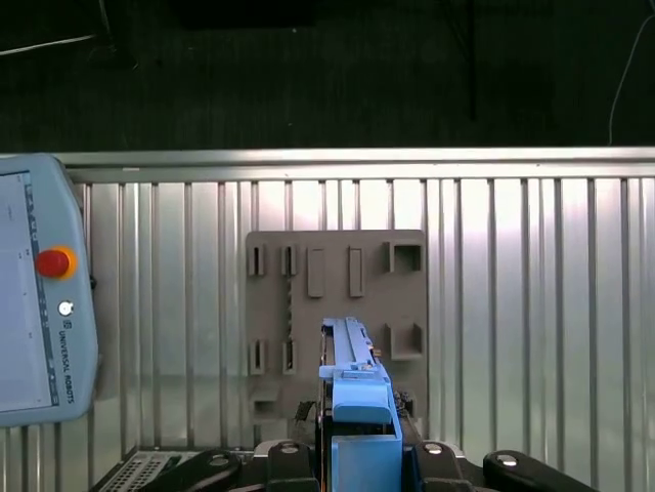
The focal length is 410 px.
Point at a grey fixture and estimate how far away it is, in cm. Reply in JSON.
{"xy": [338, 296], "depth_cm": 46.3}
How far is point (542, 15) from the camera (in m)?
1.28
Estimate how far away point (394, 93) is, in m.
1.29
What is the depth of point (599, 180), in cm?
47.0
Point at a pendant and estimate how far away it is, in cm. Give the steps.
Pixel: (31, 296)
Opposite edges: (49, 154), (49, 421)
Size in pixels = 421 - 154 = 267 px
Real size: about 29.1 cm
Depth = focal length * real size / size in pixels = 410 * 29.1 / 267 = 44.7 cm
